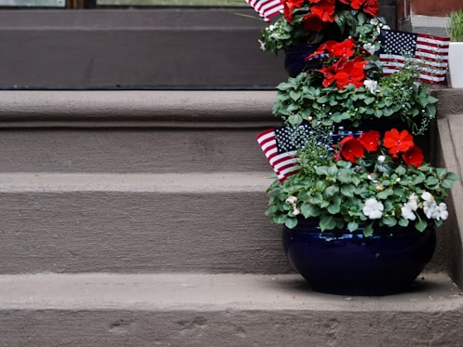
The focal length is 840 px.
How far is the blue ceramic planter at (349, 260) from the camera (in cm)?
194.7
